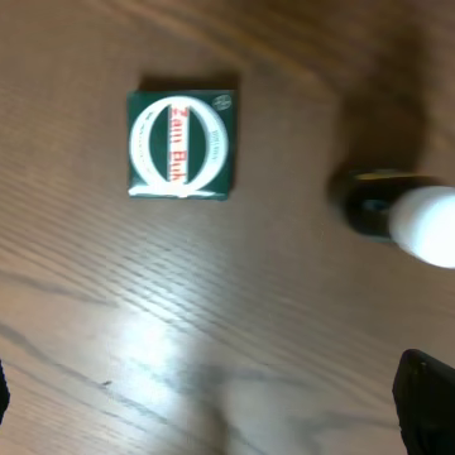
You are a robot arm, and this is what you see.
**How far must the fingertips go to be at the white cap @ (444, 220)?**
117 millimeters

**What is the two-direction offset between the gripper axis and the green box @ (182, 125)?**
4 millimeters left / 21 millimeters up

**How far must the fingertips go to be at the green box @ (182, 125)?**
172 millimeters

